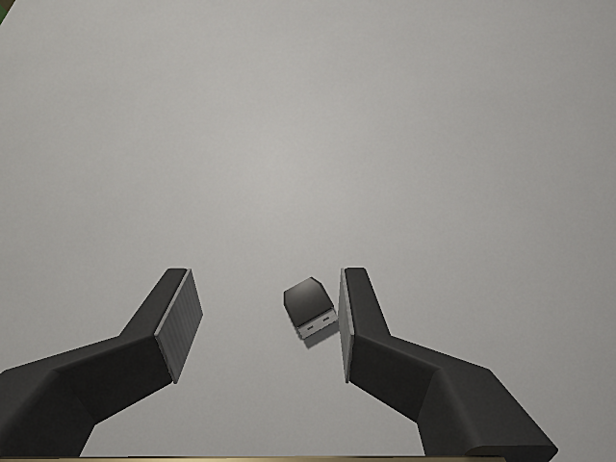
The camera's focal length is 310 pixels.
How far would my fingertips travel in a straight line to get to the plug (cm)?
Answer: My estimate: 7.5 cm.
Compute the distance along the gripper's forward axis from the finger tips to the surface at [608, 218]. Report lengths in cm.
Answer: Estimated 8.2 cm.
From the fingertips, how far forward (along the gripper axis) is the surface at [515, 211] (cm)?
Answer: Looks like 9.1 cm.
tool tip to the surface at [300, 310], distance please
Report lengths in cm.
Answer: The gap is 7.4 cm.
